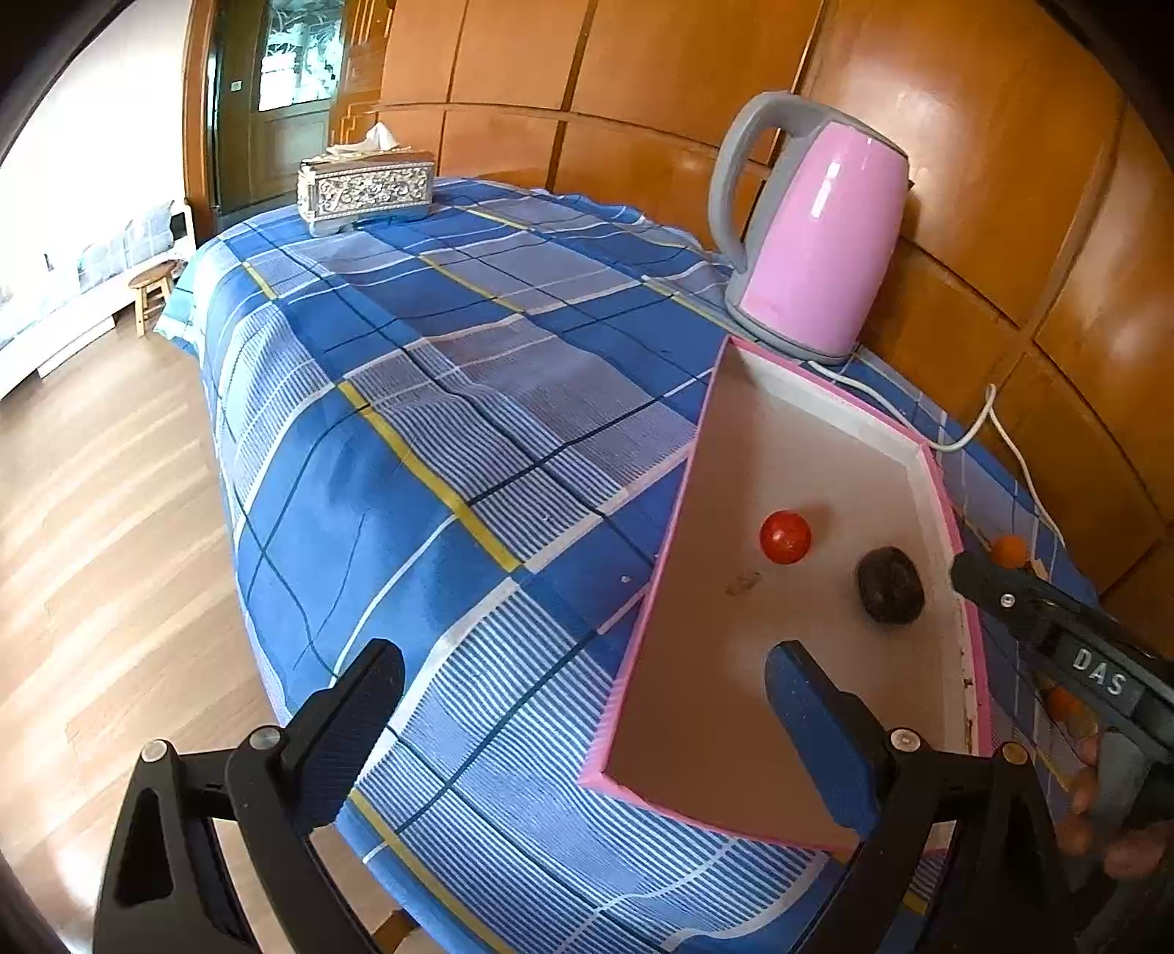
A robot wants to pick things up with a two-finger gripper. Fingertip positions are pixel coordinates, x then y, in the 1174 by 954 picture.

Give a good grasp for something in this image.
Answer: [[847, 547], [915, 645]]

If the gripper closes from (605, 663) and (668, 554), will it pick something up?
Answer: No

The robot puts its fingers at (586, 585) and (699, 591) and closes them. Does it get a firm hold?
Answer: Yes

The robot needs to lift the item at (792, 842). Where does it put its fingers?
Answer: [[592, 613], [685, 607]]

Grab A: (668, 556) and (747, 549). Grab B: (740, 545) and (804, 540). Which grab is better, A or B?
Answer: B

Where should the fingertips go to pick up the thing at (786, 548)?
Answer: [[741, 517], [812, 580]]

